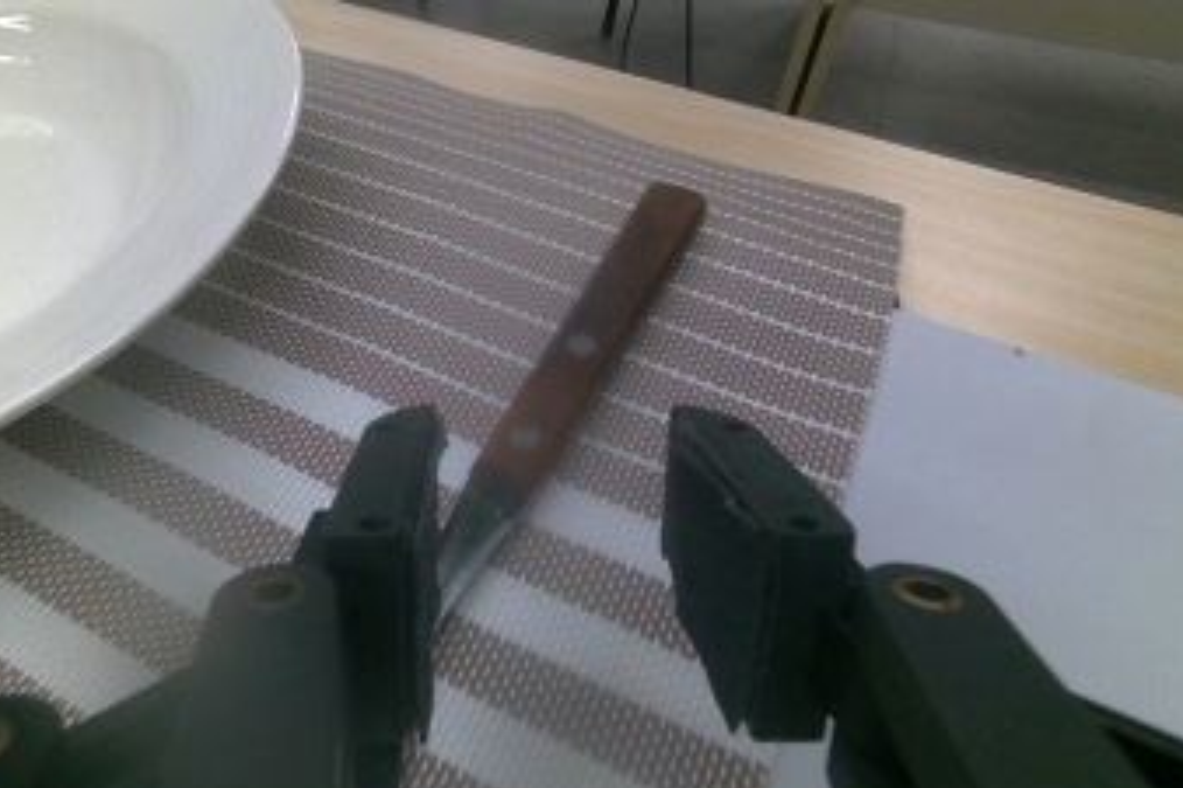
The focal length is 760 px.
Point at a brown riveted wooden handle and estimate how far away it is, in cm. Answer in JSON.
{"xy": [533, 429], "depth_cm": 15.0}
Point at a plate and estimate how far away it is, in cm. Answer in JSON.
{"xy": [15, 155], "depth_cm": 20.9}
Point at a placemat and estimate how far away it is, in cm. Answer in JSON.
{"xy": [19, 569], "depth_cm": 14.2}
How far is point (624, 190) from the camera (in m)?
0.211
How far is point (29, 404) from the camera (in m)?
0.122
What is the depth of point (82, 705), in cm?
12.2
